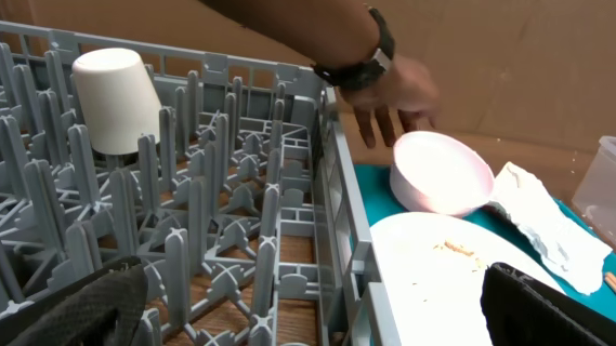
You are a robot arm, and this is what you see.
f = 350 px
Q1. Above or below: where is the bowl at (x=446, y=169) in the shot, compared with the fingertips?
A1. In the shot, the bowl at (x=446, y=169) is above the fingertips.

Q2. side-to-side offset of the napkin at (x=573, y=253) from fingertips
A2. The lateral offset of the napkin at (x=573, y=253) from the gripper fingertips is 26.1 centimetres right.

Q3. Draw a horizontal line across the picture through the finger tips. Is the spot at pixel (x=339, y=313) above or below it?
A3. The spot at pixel (x=339, y=313) appears below the finger tips in the picture.

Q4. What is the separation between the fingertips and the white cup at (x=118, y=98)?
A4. The gap between the jaw tips and the white cup at (x=118, y=98) is about 29.8 centimetres.

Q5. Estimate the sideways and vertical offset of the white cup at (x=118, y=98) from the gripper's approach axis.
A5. The in-plane displacement from the gripper axis to the white cup at (x=118, y=98) amounts to 18.0 centimetres left and 2.4 centimetres down.

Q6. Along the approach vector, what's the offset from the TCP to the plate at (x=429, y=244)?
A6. The forward offset of the plate at (x=429, y=244) from the gripper's fingertips along the approach axis is 18.9 centimetres.

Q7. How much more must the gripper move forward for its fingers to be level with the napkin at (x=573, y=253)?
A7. Looking down the gripper's axis, the fingertips are behind the napkin at (x=573, y=253) by 20.1 centimetres.

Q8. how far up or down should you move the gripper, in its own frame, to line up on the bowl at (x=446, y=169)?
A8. The up/down offset of the bowl at (x=446, y=169) from the tool axis, in the end effector's frame, is 11.2 centimetres down.

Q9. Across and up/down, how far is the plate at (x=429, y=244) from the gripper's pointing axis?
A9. In the gripper's frame, pointing the fingers straight at the plate at (x=429, y=244) calls for a shift of 10.8 centimetres right and 15.2 centimetres down.

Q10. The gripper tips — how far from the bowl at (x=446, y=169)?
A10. The gap between the jaw tips and the bowl at (x=446, y=169) is about 32.0 centimetres.

